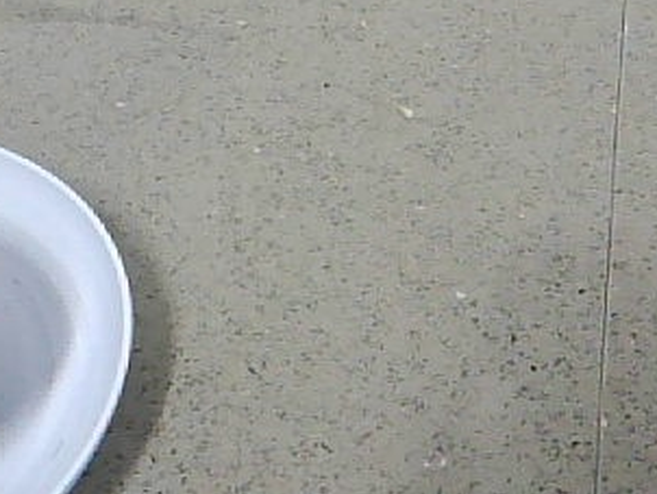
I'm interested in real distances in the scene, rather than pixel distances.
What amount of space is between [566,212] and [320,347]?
12.4 cm

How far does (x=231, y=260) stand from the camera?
42.1cm

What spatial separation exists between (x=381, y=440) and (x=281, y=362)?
0.159ft

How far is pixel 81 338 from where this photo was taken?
37.3cm

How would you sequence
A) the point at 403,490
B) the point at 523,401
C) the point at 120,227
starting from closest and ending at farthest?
the point at 403,490 < the point at 523,401 < the point at 120,227

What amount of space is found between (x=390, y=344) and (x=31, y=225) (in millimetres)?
144

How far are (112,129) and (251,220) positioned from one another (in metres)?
0.09

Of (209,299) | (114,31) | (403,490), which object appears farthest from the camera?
(114,31)

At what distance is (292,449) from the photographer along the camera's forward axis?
358 mm

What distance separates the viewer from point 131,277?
1.360 feet

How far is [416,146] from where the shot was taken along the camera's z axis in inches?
18.62

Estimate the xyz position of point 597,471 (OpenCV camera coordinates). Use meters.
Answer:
(0.089, 0.074, 0.357)

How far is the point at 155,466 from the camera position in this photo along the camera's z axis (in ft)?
1.15

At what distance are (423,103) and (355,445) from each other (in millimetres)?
192

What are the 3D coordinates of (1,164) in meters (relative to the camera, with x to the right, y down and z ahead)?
(-0.128, -0.032, 0.419)

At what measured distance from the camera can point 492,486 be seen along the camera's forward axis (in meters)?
0.35

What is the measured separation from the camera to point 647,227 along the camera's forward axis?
1.447ft

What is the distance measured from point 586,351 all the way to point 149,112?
0.22 m

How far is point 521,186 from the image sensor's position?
1.496ft

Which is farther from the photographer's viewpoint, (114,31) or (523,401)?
(114,31)

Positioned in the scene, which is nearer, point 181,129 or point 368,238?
point 368,238

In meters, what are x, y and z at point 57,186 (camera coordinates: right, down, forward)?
(-0.102, -0.023, 0.405)

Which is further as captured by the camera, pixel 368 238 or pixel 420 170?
pixel 420 170
